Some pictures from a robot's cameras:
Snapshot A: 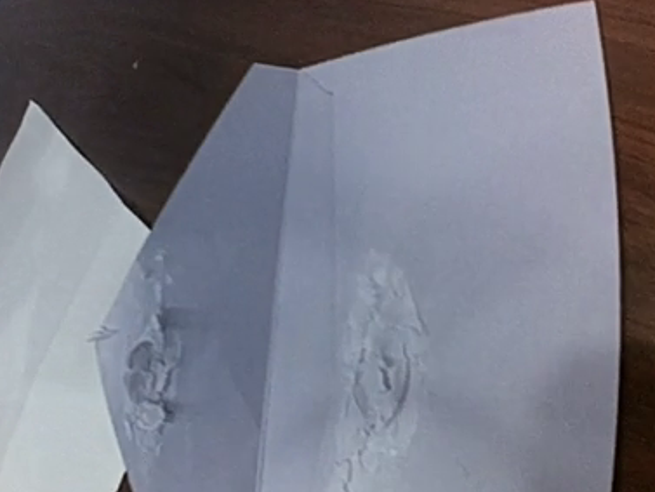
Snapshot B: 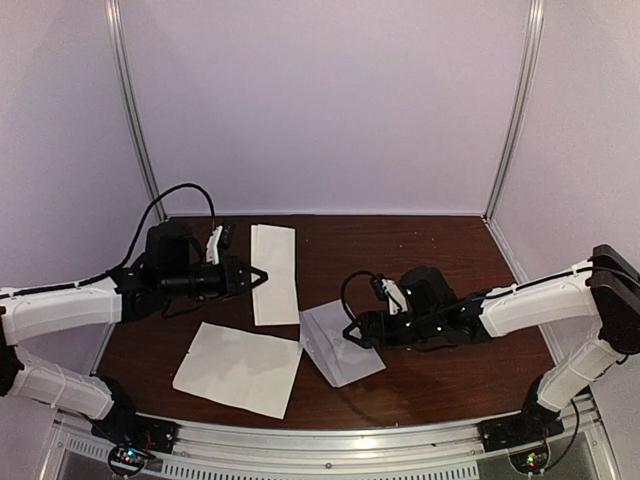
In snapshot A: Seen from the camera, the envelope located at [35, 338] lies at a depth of 0.284 meters.
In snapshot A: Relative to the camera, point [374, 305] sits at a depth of 0.173 meters.
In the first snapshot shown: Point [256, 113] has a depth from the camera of 0.215 meters.
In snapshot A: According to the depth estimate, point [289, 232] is 0.199 meters from the camera.
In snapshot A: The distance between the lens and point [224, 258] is 0.202 meters.
